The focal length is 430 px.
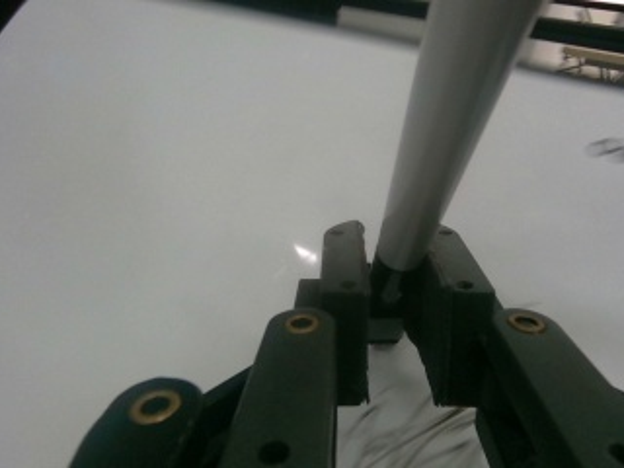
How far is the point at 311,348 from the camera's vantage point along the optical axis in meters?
0.064

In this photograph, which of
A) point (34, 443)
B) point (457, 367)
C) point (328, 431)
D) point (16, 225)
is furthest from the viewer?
point (16, 225)

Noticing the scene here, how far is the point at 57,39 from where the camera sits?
0.270 meters

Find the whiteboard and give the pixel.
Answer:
(133, 195)

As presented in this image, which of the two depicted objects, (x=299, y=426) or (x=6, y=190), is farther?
(x=6, y=190)

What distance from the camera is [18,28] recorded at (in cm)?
28.6

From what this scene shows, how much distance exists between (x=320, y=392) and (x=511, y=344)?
3.0cm

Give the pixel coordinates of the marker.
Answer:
(455, 108)

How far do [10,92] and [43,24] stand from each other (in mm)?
52

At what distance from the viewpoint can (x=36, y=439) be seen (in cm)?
17.6

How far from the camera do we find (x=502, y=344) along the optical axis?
0.209 ft

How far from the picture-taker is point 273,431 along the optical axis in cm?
4.9

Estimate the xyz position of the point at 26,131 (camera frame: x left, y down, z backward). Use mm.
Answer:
(156, -56, -246)

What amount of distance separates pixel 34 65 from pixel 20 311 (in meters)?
0.154

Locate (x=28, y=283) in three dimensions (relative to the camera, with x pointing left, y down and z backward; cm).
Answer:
(12.9, 2.3, -20.6)

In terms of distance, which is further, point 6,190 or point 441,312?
point 6,190

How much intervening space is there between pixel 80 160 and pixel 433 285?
211 millimetres

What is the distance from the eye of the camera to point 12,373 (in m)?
0.190

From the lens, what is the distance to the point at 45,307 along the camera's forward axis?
19.9 centimetres
